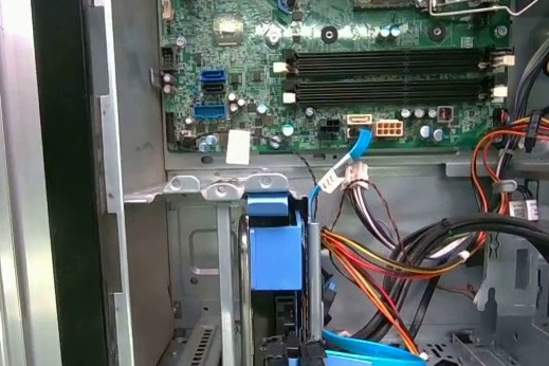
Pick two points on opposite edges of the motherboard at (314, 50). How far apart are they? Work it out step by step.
True size ≈ 23.7 cm
Edges: (161, 50), (508, 50)
Size in the image = 508 − 161 = 347 px
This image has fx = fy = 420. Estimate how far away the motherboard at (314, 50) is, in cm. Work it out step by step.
Distance = focal length × true size ÷ size in the image = 420 × 23.7 ÷ 347 = 28.7 cm
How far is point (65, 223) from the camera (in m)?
0.156
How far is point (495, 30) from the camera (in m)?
0.286
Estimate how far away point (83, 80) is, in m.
0.149
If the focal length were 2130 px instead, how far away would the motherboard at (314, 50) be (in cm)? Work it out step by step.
Distance = focal length × true size ÷ size in the image = 2130 × 23.7 ÷ 347 = 145.5 cm
